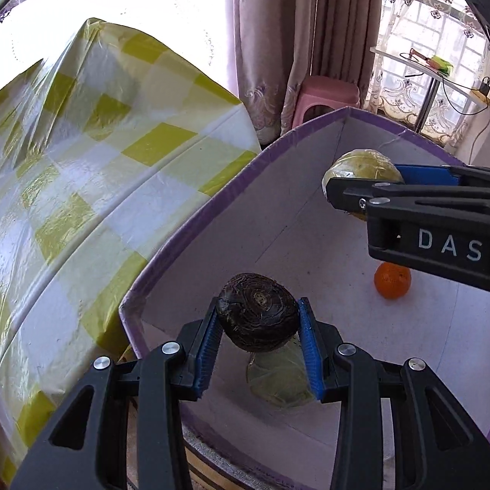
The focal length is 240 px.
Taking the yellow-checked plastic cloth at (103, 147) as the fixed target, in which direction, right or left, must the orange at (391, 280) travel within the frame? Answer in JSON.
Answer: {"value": "left"}
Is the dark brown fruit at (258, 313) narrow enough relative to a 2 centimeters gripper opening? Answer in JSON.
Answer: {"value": false}
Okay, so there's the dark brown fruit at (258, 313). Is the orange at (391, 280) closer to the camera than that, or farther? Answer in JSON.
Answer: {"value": "farther"}
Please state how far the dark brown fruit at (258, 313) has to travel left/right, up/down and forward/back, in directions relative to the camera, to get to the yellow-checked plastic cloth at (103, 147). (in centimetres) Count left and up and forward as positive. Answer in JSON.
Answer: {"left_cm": 16.7, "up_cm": 13.5, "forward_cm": 9.0}
